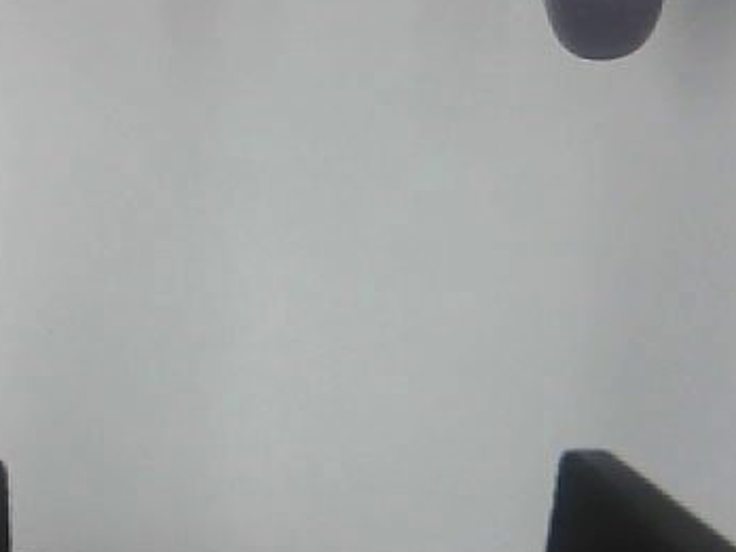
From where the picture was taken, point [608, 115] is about 36.9 cm away.
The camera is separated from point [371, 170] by 38.2 cm.
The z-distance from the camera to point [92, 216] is 40.0 cm.
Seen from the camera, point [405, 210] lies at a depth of 38.0 cm.
